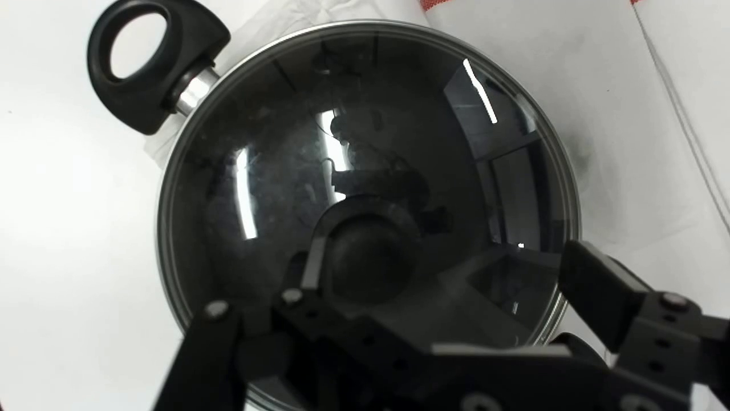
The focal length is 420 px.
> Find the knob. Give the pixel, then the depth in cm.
(370, 257), 19.4 cm
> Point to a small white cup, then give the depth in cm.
I don't see a small white cup.
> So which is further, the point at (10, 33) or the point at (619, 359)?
the point at (10, 33)
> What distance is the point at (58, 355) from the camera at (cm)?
It's 36.4 cm away.
